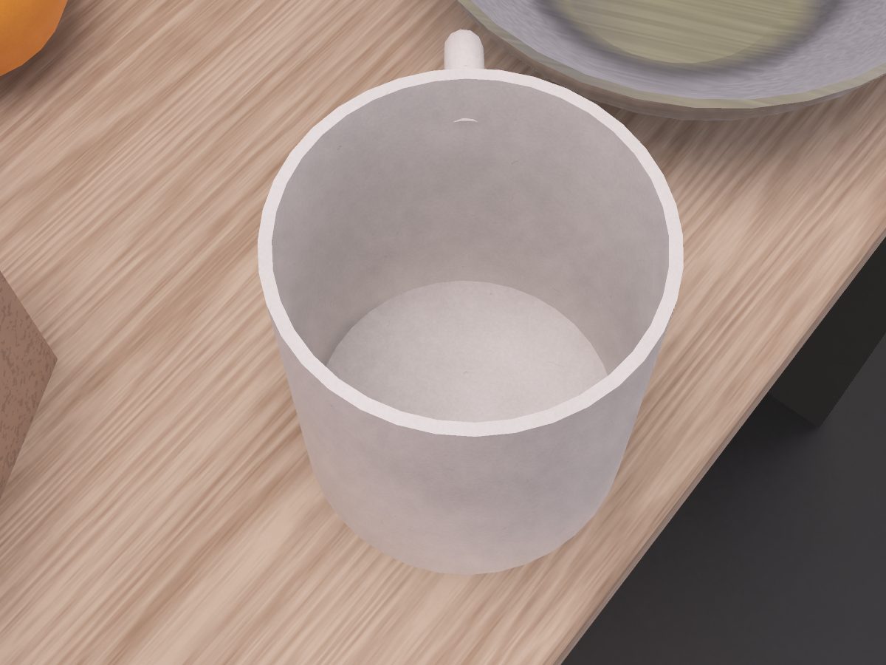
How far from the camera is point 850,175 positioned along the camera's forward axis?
392mm

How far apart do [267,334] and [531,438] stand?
136 millimetres

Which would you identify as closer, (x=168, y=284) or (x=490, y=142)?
(x=490, y=142)

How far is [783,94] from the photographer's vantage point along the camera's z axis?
38.3cm

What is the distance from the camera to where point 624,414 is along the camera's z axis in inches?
10.92

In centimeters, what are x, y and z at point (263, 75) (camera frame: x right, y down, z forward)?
(-5.9, -8.4, 41.0)

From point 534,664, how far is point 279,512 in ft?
0.26

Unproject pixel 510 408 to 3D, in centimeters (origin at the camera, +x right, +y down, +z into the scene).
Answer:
(1.9, 2.1, 35.3)

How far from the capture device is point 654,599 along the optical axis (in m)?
1.25

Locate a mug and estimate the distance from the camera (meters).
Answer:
[469,308], 0.367 meters

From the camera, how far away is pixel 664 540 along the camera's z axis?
4.207ft

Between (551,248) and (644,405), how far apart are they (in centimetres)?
5.4

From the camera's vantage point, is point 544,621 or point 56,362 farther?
point 56,362

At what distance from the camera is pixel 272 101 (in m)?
0.41

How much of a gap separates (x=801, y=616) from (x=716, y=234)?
0.96 metres

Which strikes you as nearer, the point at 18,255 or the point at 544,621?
the point at 544,621

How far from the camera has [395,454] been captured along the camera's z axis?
26.4 cm

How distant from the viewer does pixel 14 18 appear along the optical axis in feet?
1.22
